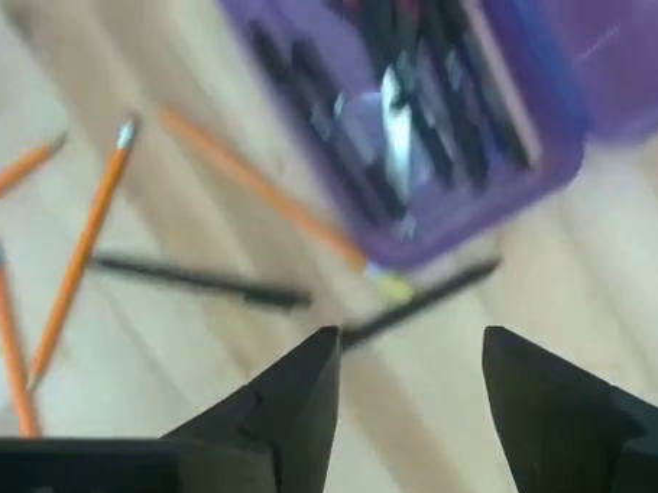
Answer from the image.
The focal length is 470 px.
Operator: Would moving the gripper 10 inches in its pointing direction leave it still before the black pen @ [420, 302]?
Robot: No.
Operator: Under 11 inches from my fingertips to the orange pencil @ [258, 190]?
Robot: Yes.
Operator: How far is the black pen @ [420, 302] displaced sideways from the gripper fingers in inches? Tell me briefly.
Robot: From here, 0.8 inches to the right.
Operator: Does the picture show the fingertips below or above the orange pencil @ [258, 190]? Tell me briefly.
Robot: In the picture, the fingertips are below the orange pencil @ [258, 190].
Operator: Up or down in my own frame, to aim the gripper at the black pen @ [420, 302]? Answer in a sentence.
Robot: Move down.
